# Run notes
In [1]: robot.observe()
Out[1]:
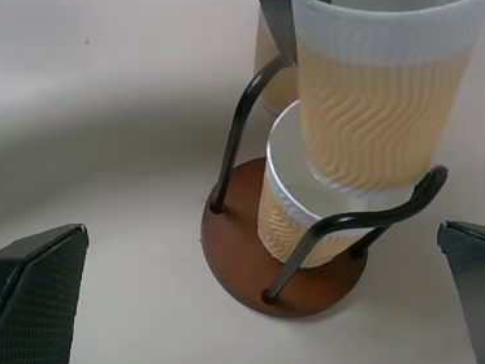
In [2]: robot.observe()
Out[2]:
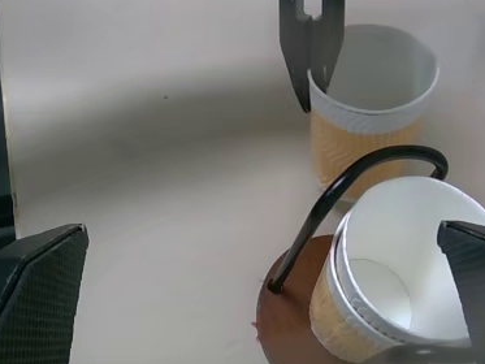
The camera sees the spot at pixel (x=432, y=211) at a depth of 23.2 centimetres.
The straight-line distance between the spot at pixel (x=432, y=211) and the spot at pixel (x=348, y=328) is 6.5 centimetres.
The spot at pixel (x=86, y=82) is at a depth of 37.6 centimetres.
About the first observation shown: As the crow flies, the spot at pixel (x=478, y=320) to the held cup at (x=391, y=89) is 9.9 centimetres.
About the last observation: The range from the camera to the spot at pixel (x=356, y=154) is 30.1 centimetres.
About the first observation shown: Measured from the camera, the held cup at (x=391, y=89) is 17.2 centimetres away.
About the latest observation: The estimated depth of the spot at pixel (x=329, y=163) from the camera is 32.3 centimetres.
